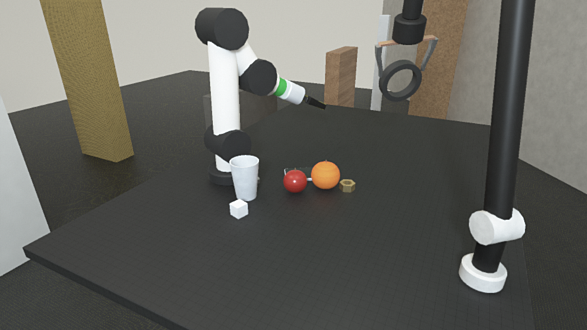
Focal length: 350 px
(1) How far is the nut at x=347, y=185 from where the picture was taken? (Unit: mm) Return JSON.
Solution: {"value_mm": 972}
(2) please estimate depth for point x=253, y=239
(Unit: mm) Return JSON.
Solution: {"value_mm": 788}
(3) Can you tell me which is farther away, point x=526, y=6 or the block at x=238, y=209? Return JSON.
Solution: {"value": "block at x=238, y=209"}
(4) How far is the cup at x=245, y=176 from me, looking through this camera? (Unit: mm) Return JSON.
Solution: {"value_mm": 896}
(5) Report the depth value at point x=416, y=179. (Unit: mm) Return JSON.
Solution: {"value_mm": 1051}
